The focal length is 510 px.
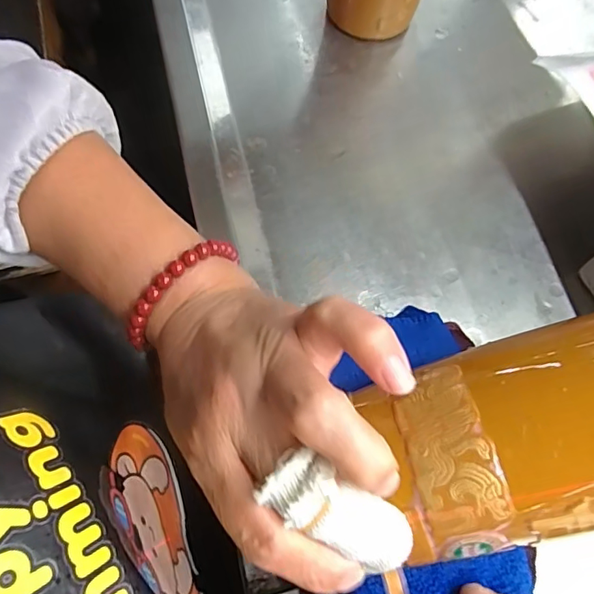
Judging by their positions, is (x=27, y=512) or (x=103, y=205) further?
(x=103, y=205)

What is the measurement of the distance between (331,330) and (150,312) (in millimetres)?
100

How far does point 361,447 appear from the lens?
0.153 meters

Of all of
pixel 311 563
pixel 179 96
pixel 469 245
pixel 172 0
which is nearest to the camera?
pixel 311 563

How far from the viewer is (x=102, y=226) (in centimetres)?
23.8

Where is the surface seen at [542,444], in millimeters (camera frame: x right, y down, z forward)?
(90, 54, 186)

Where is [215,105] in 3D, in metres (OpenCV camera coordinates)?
(-0.087, -0.205, 0.541)

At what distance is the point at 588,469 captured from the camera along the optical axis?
0.599ft

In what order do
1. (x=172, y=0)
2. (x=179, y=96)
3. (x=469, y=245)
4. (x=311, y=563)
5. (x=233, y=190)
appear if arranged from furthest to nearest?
(x=233, y=190)
(x=179, y=96)
(x=172, y=0)
(x=469, y=245)
(x=311, y=563)

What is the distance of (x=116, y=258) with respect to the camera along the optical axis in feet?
0.767

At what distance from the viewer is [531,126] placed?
0.447 meters

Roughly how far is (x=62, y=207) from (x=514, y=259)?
0.291 m

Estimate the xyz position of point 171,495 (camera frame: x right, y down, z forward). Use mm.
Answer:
(-78, 123, 313)

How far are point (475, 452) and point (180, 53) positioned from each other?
44.7cm

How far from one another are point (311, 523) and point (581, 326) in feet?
0.466

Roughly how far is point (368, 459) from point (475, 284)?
0.229 meters

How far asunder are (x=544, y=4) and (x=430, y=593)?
1.634 ft

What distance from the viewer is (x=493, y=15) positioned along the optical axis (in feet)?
1.550

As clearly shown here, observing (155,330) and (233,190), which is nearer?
(155,330)

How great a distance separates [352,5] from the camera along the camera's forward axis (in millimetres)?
410

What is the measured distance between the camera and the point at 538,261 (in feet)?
1.179

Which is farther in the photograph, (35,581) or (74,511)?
(74,511)

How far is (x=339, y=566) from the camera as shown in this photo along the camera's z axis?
17.8cm
